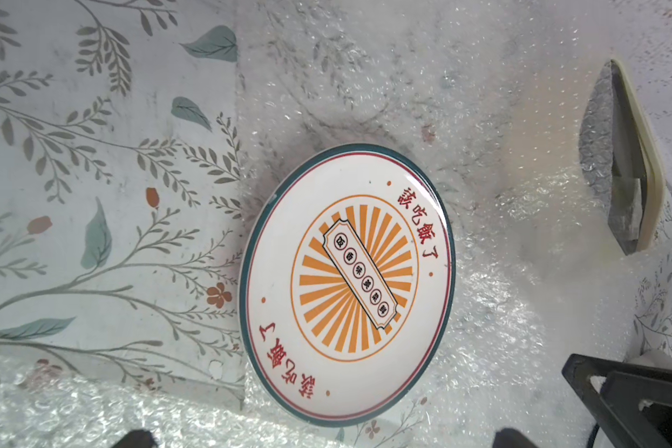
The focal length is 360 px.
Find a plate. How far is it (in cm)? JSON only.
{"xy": [348, 263], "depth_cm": 24.9}
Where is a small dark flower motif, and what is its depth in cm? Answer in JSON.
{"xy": [218, 296], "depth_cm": 21.0}
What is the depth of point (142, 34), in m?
0.182
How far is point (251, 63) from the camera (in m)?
0.210
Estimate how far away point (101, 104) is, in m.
0.176
